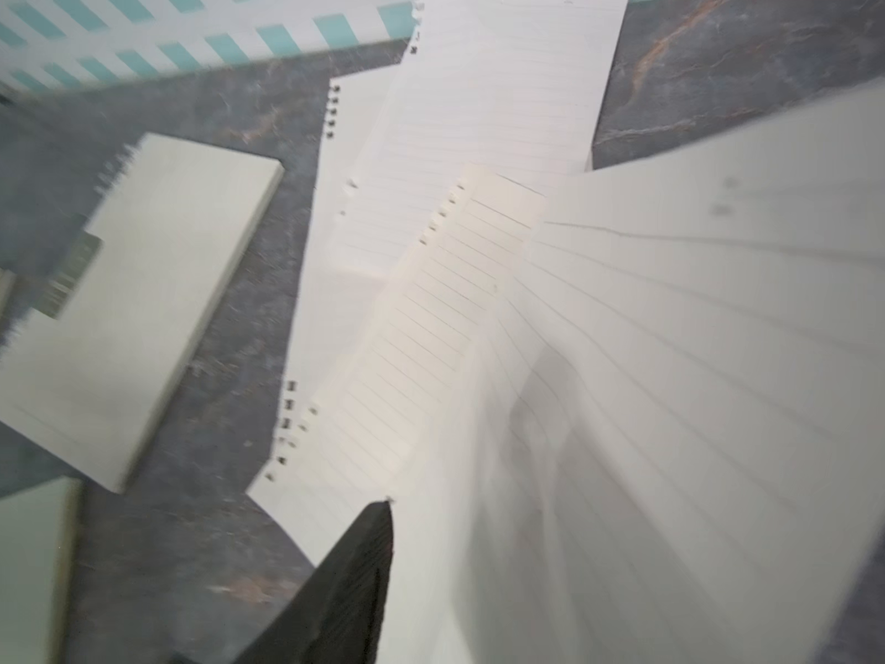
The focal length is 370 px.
In the direction the gripper is pointing, how far off is the notebook at (81, 381)?
[A] 14.4 centimetres
[B] 4.2 centimetres
[C] 7.8 centimetres
-> A
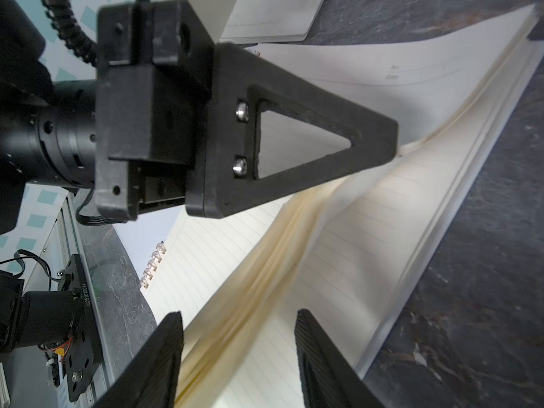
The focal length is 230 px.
In the direction the gripper is pointing, how far off is the large notebook at (448, 83)?
[A] 16.0 centimetres
[B] 7.6 centimetres
-> B
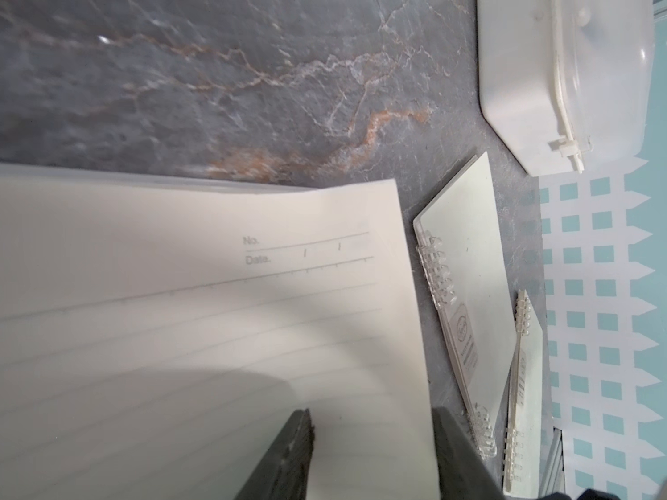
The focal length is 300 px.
In the direction the gripper is pointing, how far off is the smaller notebook at (522, 442)?
[A] 4.3 centimetres
[B] 2.3 centimetres
[C] 15.0 centimetres
[D] 8.0 centimetres
-> C
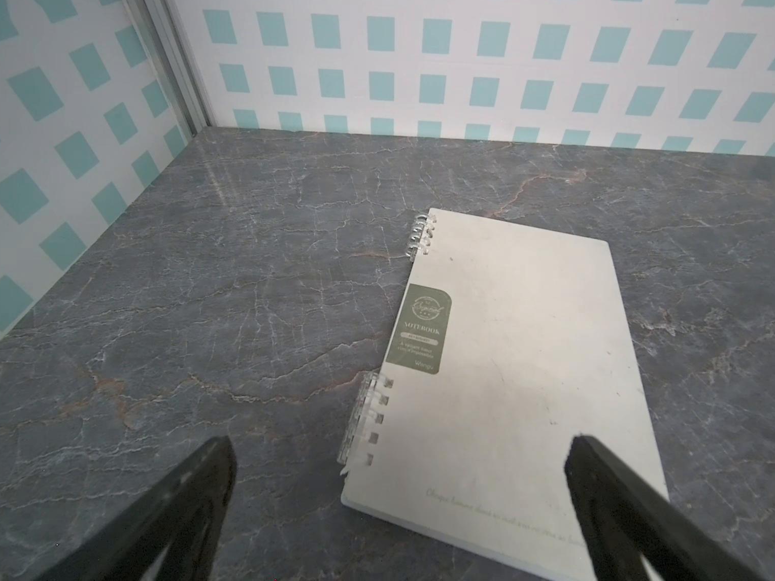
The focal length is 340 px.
In the direction the gripper is pointing, how far off is the labelled notebook at (510, 366)?
[A] 21.5 centimetres
[B] 9.8 centimetres
-> B
